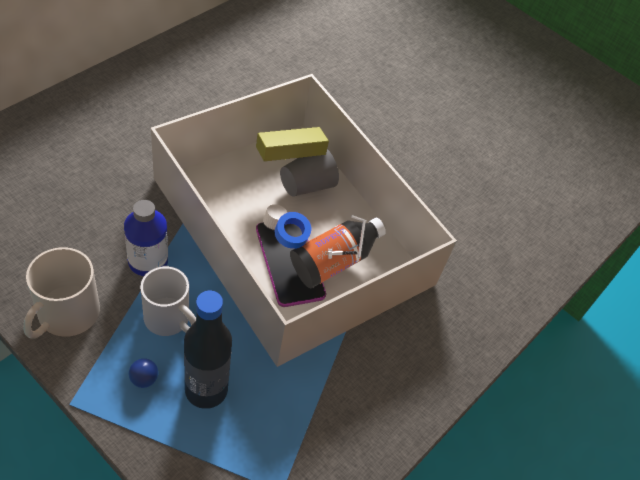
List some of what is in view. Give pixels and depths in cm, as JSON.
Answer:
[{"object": "mug", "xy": [166, 292], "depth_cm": 112.4}, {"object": "cup", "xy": [310, 174], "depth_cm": 124.0}]

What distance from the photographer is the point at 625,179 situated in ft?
4.691

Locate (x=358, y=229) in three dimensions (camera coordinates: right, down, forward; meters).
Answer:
(0.058, -0.016, 1.153)

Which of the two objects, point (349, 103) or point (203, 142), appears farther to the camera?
point (349, 103)

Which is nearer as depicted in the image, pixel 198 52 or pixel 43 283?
pixel 43 283

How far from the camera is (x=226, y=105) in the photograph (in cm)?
123.2

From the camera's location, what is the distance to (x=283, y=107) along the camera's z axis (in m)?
1.320

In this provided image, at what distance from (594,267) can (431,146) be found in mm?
361

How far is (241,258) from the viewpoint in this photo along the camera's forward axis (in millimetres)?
1055

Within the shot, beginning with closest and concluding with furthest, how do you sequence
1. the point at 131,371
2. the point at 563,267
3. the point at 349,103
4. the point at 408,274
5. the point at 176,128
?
the point at 131,371 → the point at 408,274 → the point at 176,128 → the point at 563,267 → the point at 349,103

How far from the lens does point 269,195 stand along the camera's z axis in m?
1.281

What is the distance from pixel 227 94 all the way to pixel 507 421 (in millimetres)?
1083

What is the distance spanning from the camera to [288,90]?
129.3cm

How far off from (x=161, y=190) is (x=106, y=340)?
290mm

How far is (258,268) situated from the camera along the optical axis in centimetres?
119.0

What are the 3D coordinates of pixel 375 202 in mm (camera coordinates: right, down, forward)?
(93, -63, 1277)

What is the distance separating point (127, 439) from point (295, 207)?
0.468 metres

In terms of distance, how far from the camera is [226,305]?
114.6 centimetres
